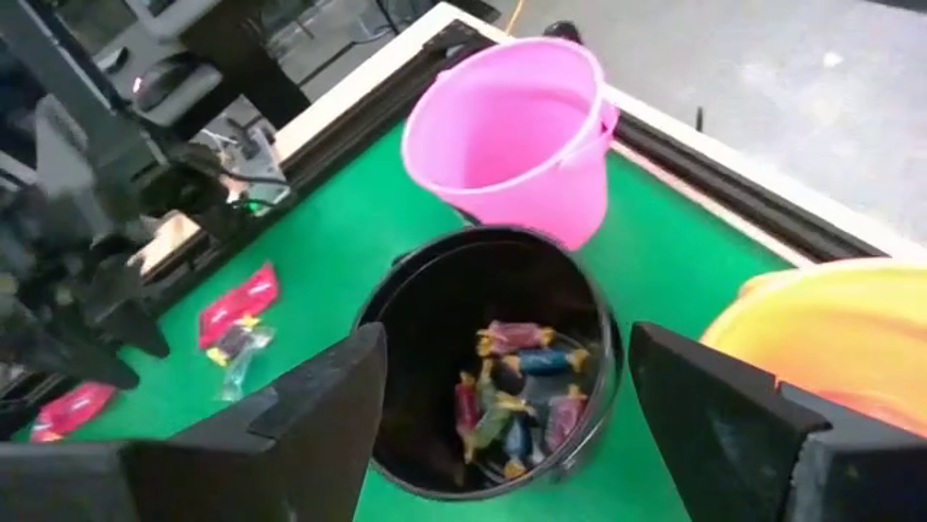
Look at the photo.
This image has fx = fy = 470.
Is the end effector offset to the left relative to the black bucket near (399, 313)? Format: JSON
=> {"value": false}
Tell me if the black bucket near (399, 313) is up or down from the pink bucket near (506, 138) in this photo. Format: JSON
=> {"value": "down"}
